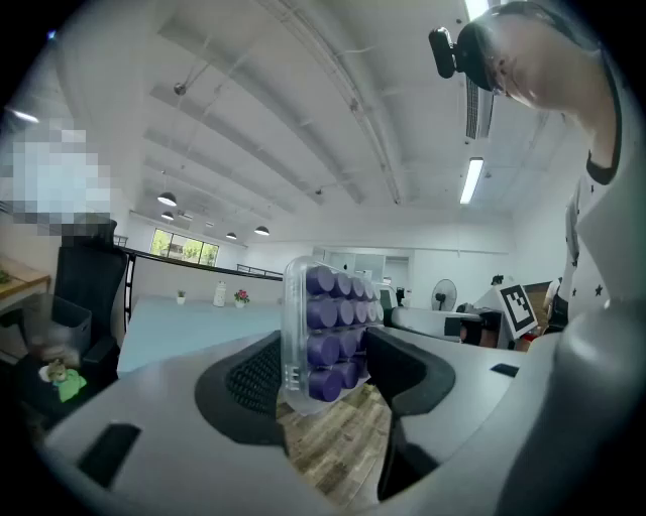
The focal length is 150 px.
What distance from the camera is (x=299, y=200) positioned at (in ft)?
16.802

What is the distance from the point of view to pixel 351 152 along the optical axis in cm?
276.9

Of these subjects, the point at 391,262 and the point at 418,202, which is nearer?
the point at 418,202

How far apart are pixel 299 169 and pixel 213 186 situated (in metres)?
3.131

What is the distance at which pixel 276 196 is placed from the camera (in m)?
5.015

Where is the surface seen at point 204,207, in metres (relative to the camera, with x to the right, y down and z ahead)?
(-4.770, -1.955, 5.074)

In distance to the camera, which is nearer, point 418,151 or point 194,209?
point 418,151

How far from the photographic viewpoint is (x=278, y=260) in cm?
581.0

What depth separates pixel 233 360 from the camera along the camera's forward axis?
0.203 feet

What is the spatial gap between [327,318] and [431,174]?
370.8 cm

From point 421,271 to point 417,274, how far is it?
119 mm

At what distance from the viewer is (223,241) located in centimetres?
569.2

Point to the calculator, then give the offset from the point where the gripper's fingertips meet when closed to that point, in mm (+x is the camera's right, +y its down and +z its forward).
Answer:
(328, 338), offset (-5, 1, -16)

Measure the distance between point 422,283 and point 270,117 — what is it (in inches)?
184.11

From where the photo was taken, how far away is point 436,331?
11.8cm

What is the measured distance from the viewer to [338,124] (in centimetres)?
214.8

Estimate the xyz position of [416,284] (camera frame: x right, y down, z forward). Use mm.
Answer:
(2187, 686, 3255)

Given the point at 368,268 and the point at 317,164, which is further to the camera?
the point at 368,268
